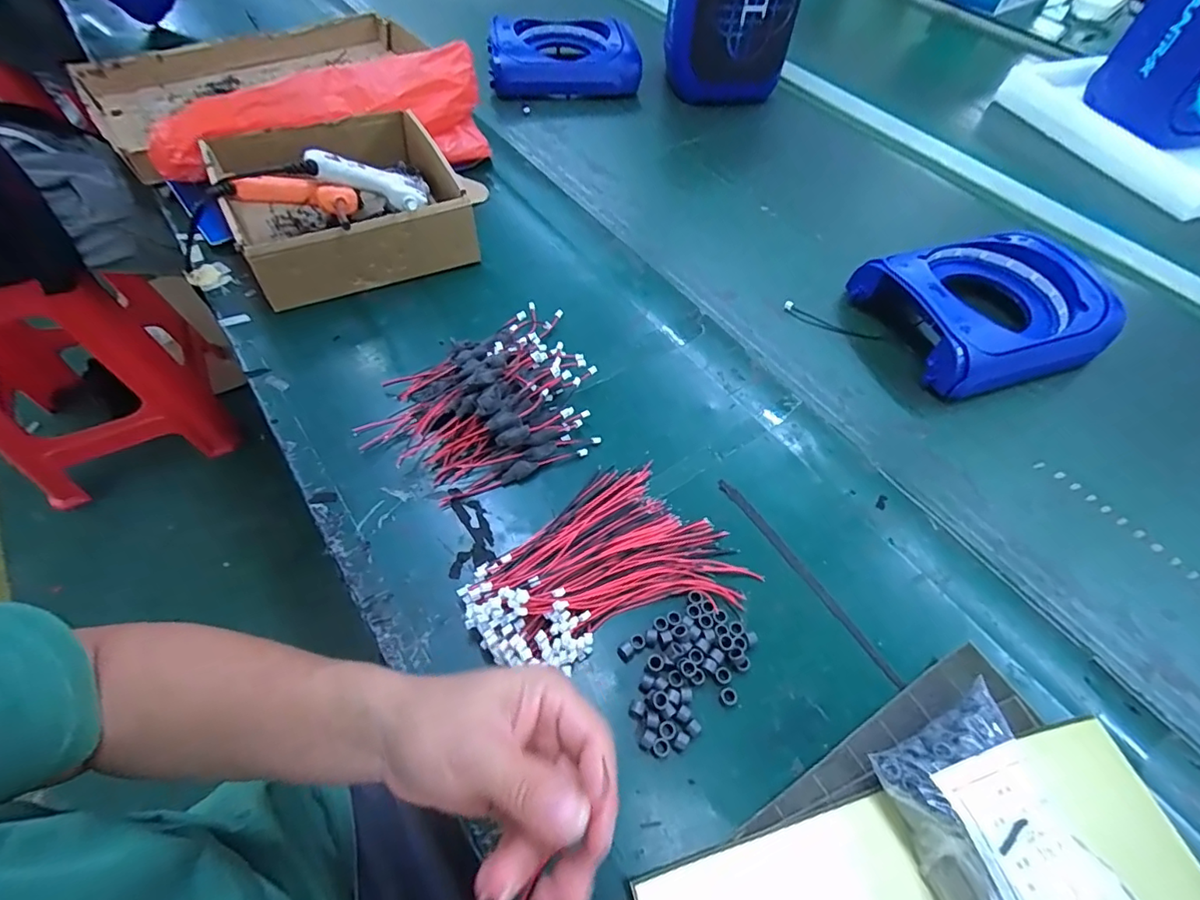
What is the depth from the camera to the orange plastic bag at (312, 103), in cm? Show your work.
Edge pixels: (149, 159), (478, 98)
Real size across the view ≈ 38.0 cm
Size in the image = √((478 - 149)² + (159 - 98)²) = 335 px
Focal length ≈ 540 px
Distance = focal length × real size / size in the image = 540 × 38.0 / 335 = 61.3 cm
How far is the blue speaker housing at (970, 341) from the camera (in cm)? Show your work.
Edge pixels: (846, 285), (1125, 322)
Real size across the view ≈ 29.0 cm
Size in the image = √((1125 - 846)² + (322 - 285)²) = 281 px
Distance = focal length × real size / size in the image = 540 × 29.0 / 281 = 55.7 cm
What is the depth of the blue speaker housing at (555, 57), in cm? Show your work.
Edge pixels: (488, 57), (642, 57)
Real size across the view ≈ 23.9 cm
Size in the image = 642 - 488 = 154 px
Distance = focal length × real size / size in the image = 540 × 23.9 / 154 = 83.8 cm
